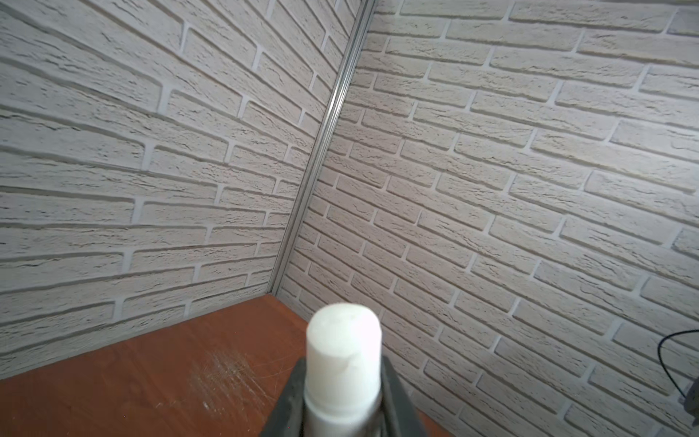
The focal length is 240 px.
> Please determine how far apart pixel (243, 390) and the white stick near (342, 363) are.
0.506 m
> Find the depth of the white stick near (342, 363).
0.068 m
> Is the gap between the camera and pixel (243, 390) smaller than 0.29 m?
no
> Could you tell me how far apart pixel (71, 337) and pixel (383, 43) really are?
0.907 m
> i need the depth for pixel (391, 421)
0.067 m
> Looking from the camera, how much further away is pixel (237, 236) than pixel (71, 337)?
0.229 m
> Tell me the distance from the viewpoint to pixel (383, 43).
0.679 m
